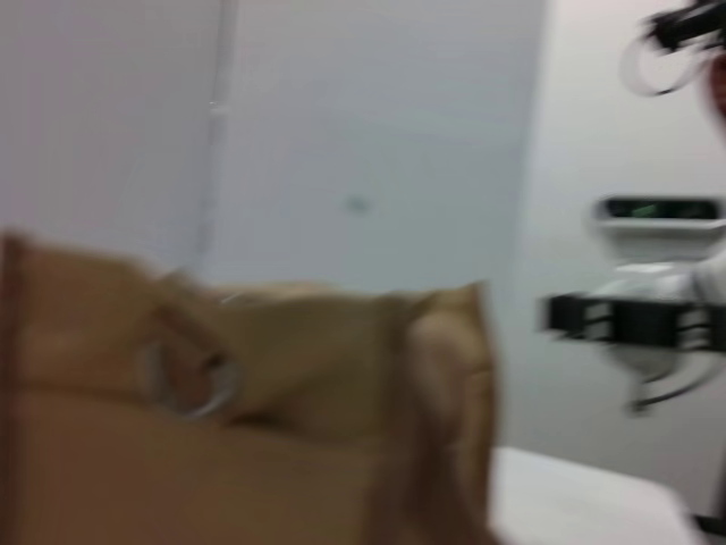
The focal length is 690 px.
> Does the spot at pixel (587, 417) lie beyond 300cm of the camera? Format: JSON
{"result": false}
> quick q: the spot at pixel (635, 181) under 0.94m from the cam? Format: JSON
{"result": false}
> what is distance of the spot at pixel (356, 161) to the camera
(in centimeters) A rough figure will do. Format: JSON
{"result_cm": 85}
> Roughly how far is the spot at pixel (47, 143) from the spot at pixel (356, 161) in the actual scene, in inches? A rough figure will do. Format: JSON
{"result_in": 14}
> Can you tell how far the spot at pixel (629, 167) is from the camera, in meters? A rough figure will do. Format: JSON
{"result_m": 1.47}
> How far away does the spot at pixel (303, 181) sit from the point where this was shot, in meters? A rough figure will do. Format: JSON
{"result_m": 0.86}
